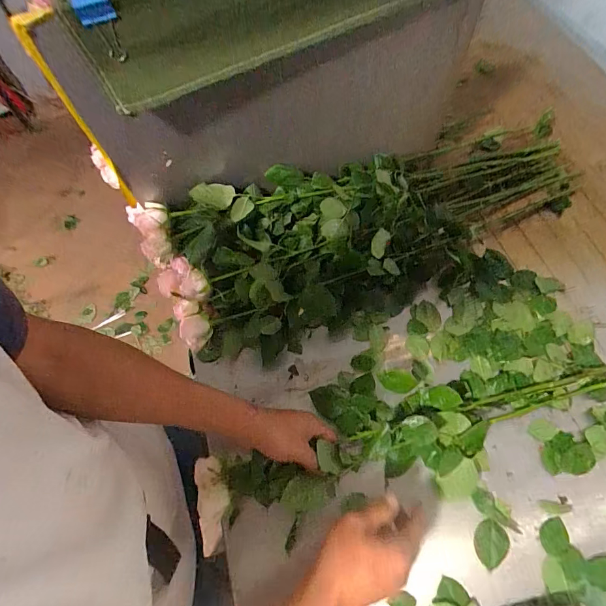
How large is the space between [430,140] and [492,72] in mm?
189

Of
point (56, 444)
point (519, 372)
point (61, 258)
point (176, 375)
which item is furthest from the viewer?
point (61, 258)

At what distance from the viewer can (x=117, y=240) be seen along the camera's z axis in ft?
5.160

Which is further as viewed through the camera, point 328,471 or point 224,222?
point 224,222

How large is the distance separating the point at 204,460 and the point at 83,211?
137.3cm

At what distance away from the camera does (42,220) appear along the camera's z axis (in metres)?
1.480

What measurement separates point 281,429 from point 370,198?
37.0cm

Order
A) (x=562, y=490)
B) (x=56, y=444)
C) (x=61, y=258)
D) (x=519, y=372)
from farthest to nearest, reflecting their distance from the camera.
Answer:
1. (x=61, y=258)
2. (x=519, y=372)
3. (x=562, y=490)
4. (x=56, y=444)

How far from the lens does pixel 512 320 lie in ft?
1.968

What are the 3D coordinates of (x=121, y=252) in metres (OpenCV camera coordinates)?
(-0.719, -0.200, 1.539)

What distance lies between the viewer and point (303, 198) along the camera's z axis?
59.7 centimetres

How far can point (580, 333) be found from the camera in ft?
1.939

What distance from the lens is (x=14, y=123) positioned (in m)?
1.497

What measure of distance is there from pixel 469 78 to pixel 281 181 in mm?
451

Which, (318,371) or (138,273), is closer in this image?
(318,371)

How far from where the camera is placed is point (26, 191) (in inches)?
58.74

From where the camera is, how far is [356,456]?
0.497 meters

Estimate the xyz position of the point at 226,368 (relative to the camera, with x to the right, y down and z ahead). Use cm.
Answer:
(-11.6, 10.0, 59.6)

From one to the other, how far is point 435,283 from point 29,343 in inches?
21.49

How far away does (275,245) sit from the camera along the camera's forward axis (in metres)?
0.585

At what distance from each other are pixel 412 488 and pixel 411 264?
328mm

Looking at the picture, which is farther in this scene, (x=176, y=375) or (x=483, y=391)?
(x=483, y=391)

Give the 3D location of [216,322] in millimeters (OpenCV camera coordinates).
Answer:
(-132, 30, 596)
